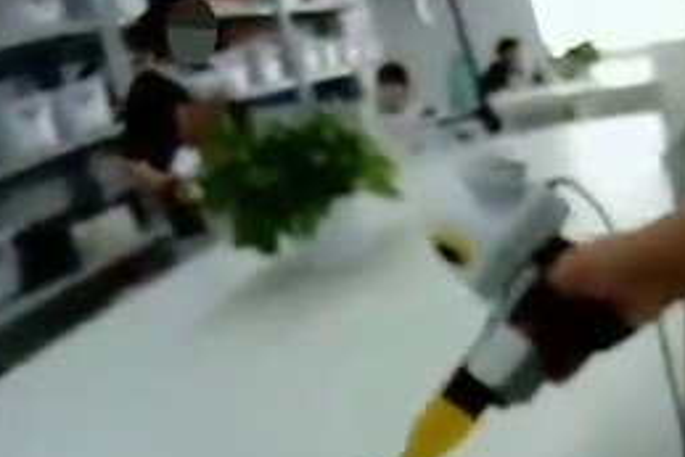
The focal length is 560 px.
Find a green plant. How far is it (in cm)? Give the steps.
Pixel: (276, 175)
Endpoints: (206, 208), (365, 135)
Apparent span = √((365 − 206)² + (208 − 135)²) = 175 px
Physical span ≈ 30.7 cm
Distance from the camera = focal length × physical span ÷ apparent span = 560 × 30.7 ÷ 175 = 98.2 cm
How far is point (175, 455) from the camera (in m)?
0.583
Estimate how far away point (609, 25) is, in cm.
411.7
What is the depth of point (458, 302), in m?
0.741
